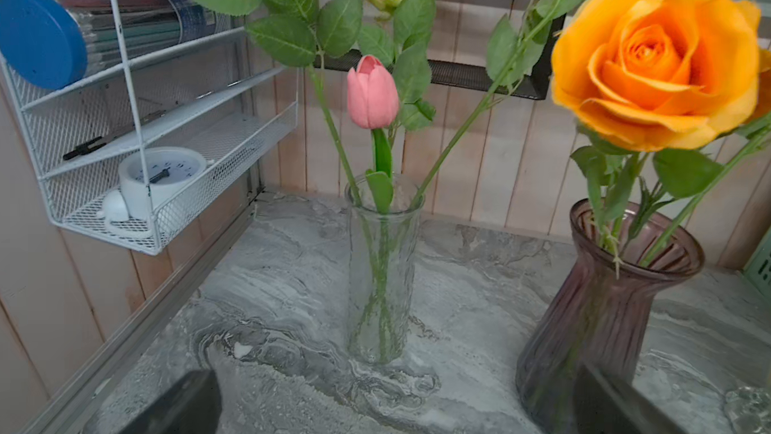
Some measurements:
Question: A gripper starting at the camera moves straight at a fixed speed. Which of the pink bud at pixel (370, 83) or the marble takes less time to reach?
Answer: The pink bud

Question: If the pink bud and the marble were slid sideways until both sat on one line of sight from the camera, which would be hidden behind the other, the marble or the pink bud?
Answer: The marble

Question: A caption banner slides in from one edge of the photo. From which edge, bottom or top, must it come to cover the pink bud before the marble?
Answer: Top

